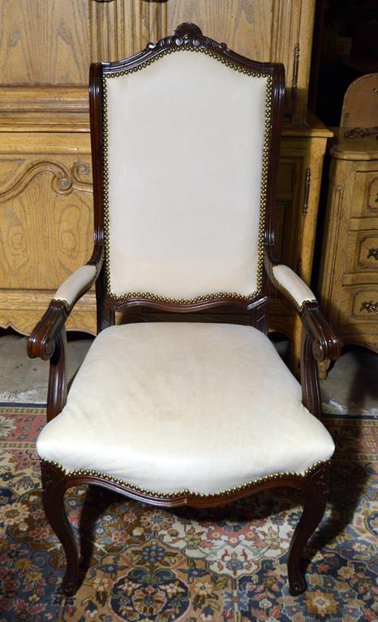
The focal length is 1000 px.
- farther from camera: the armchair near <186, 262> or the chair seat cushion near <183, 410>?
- The armchair
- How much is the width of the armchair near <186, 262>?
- 57cm
